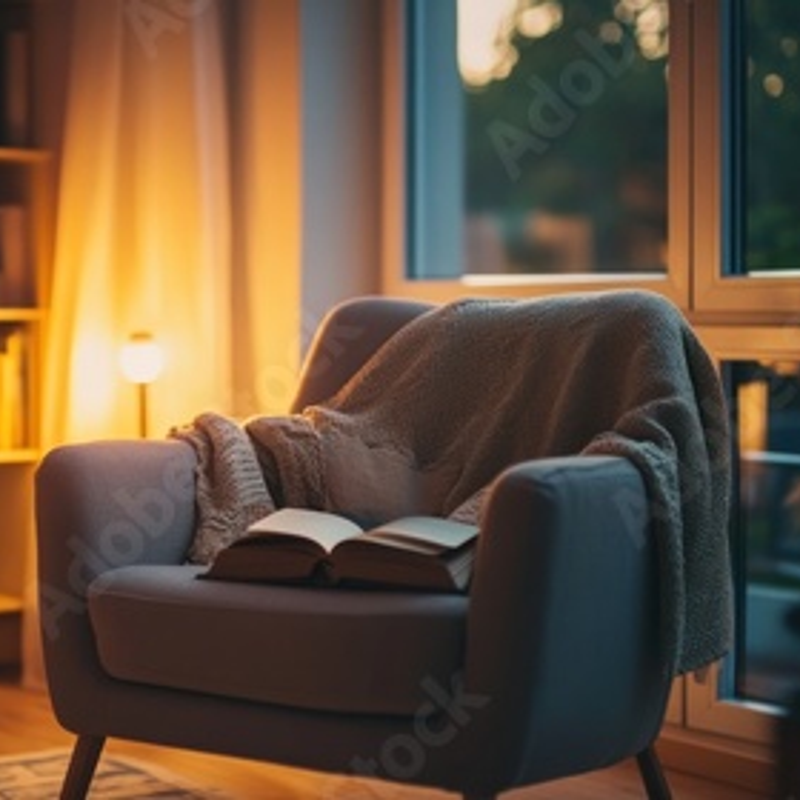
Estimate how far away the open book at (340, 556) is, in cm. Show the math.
Edges: (219, 552), (472, 566)
Actual span ≈ 36.3 cm
Apparent span = sqrt((472 - 219)^2 + (566 - 552)^2) = 253 px
Focal length ≈ 1870 px
Depth = focal length * actual span / apparent span = 1870 * 36.3 / 253 = 268.3 cm
